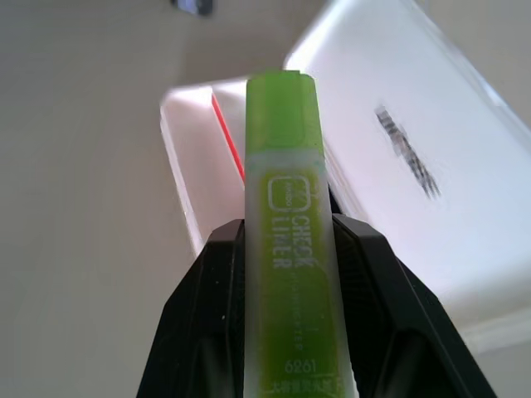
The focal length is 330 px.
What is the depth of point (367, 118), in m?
0.186
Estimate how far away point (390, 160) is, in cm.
17.5
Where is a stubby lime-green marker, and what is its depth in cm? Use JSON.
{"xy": [295, 336], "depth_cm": 7.3}
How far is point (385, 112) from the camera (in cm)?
17.7
